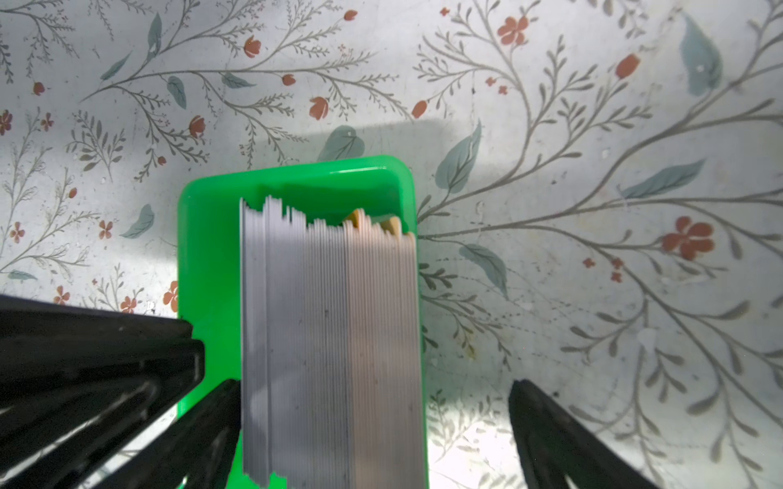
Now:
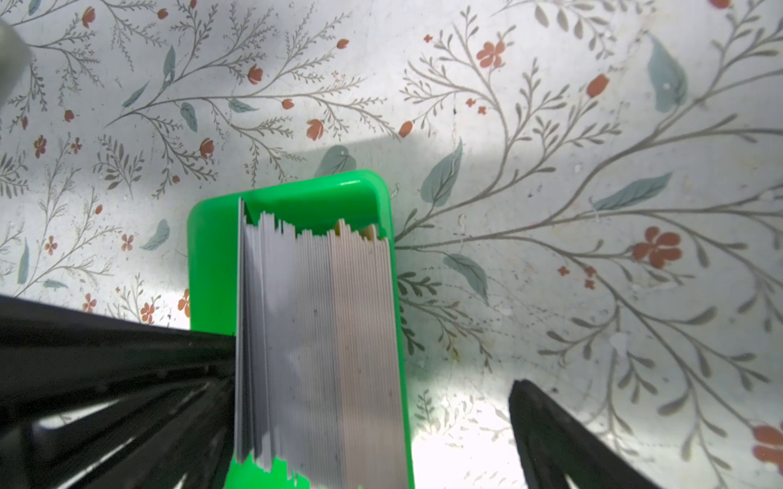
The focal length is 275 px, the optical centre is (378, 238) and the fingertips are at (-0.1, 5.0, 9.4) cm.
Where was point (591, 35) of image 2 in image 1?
[621, 12]
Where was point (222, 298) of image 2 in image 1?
[216, 293]
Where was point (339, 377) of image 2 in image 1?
[351, 387]
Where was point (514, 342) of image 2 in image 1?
[535, 338]
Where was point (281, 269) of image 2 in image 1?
[289, 263]
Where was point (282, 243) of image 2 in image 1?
[290, 234]
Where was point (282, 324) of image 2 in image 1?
[288, 325]
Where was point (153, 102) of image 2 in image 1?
[136, 75]
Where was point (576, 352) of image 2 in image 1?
[601, 349]
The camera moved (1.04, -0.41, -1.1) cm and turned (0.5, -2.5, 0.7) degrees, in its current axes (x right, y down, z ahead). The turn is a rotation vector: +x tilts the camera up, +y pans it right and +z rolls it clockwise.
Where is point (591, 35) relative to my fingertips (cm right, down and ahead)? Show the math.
Match in image 1: (621, 12)
Lens distortion: small
Corrected for the turn = (621, 12) rotated by (-0.5, 2.5, -0.7) degrees = (638, 4)
Disparity in x = 638 - 591 = 47 px
Pixels from centre = 638 - 378 = 260 px
Depth = (focal length * move right - pixels from centre * move ahead) / disparity = (275 * 1.04 - 260 * (-1.1)) / 47 = (286 - (-286)) / 47 = 572 / 47 = 12.2 cm
Right of the camera ~ 9.5 cm
Down from the camera ~ -8.5 cm
From the fingertips = (right, down, depth) - fingertips = (9.5, -8.5, 12.2) - (-0.1, 5.0, 9.4) = (9.6, -13.5, 2.8) cm
Between the fingers? no
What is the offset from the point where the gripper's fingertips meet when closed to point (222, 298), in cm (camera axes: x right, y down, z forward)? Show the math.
Match in image 1: (216, 293)
Lens distortion: small
Corrected for the turn = (216, 293) rotated by (-0.5, 2.5, -0.7) degrees = (232, 296)
Disparity in x = 232 - 222 = 10 px
Pixels from centre = 232 - 378 = -146 px
Depth = (focal length * move right - pixels from centre * move ahead) / disparity = (275 * 1.04 - (-146) * (-1.1)) / 10 = (286 - 160.6) / 10 = 125.4 / 10 = 12.5 cm
Right of the camera = (x - centre x) * depth / focal length = (222 - 378) * 12.5 / 275 = -7.1 cm
Down from the camera = (y - centre y) * depth / focal length = (298 - 238) * 12.5 / 275 = 2.7 cm
From the fingertips = (right, down, depth) - fingertips = (-7.1, 2.7, 12.5) - (-0.1, 5.0, 9.4) = (-7.0, -2.3, 3.1) cm
Between the fingers? no
